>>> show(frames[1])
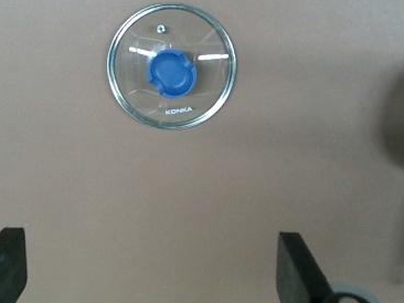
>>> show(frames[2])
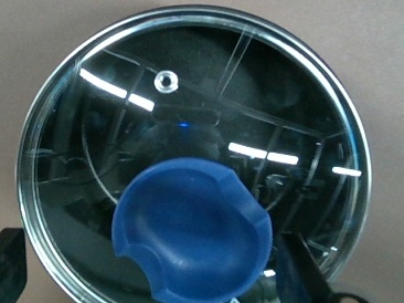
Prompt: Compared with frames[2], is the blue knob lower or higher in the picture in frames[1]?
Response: higher

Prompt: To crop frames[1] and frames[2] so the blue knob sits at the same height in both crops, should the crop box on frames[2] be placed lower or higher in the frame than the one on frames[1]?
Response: lower

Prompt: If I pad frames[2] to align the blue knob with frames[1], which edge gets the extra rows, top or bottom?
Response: bottom

